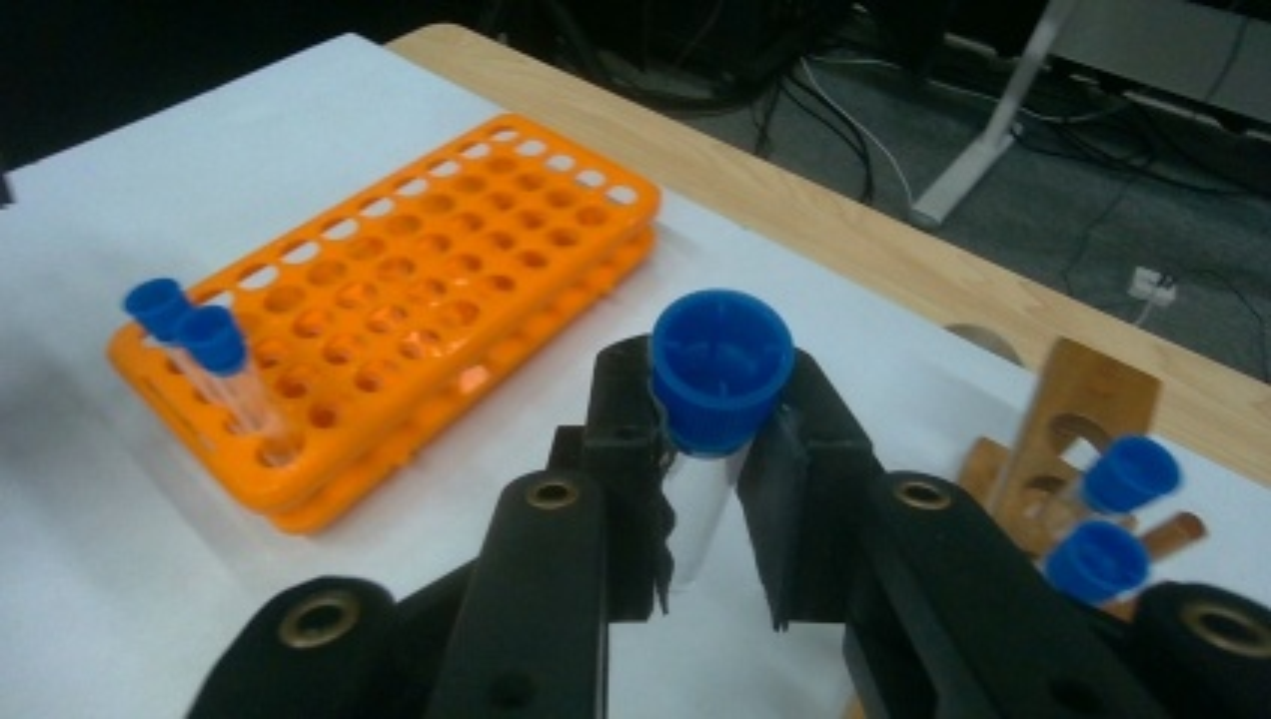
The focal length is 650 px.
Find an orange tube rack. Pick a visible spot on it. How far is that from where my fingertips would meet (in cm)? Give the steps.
Where the fingertips would meet: at (685, 396), depth ≈ 11.2 cm
Orange tube rack: at (406, 316), depth ≈ 29.2 cm
Forward = object depth − fingertip depth = 29.2 − 11.2 = 18.0 cm
Right of the fingertips ≈ -11.1 cm
Down from the fingertips ≈ -2.6 cm
Straight-line distance = √(forward² + right² + down²) = √(18.0² + (-11.1)² + (-2.6)²) = 21.3 cm
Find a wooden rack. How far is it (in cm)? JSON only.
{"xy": [1074, 417], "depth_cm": 21.6}
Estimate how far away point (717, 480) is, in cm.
9.3
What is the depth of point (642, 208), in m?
0.339
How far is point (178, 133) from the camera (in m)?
0.457
